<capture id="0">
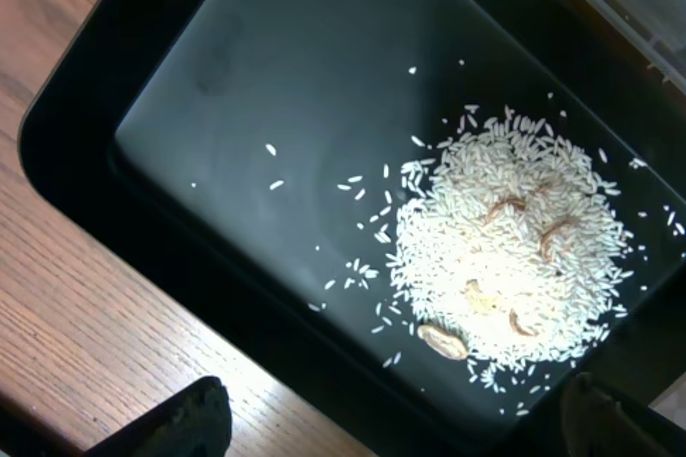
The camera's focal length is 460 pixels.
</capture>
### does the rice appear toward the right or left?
right

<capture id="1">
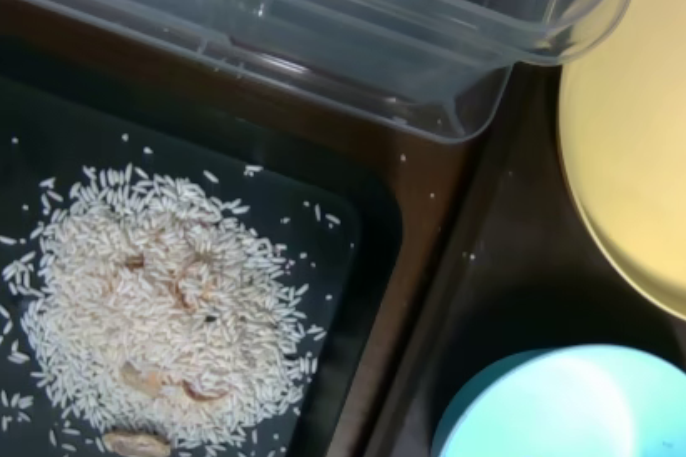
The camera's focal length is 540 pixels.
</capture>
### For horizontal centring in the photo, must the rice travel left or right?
right

